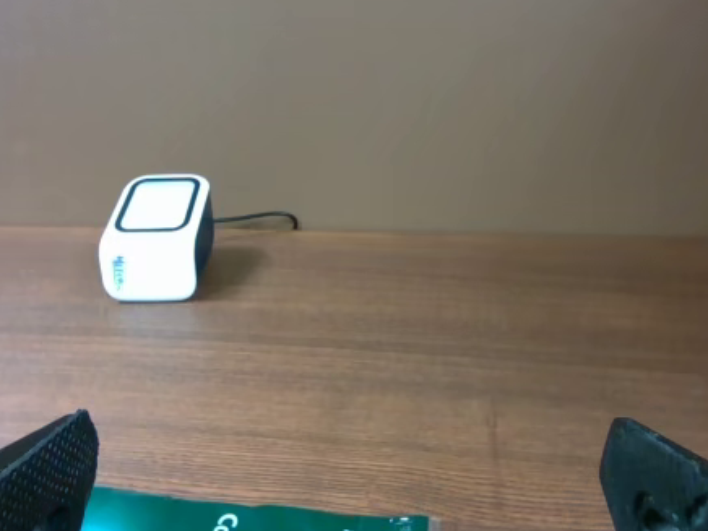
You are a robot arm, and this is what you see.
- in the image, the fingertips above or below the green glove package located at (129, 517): above
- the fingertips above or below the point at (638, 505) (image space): above
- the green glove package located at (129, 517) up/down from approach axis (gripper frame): 0.175 m down
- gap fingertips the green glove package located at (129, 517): 0.244 m
